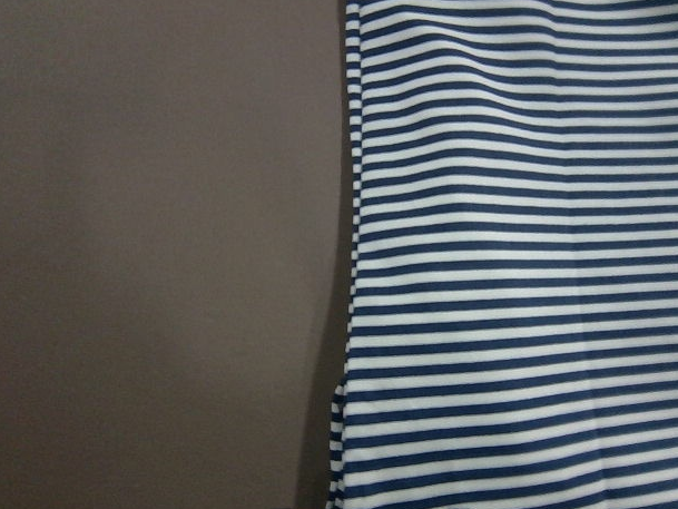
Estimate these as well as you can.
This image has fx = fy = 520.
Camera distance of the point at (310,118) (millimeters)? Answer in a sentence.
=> The distance between the lens and the point at (310,118) is 186 mm.
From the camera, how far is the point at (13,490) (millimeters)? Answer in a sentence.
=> Along the camera's viewing axis, the point at (13,490) is 155 mm out.
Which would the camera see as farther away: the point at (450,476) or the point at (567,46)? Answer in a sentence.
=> Looking at the point at (450,476) and the point at (567,46), the one further back is the point at (567,46).
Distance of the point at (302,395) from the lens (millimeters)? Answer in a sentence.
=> From the lens, the point at (302,395) is about 169 mm away.
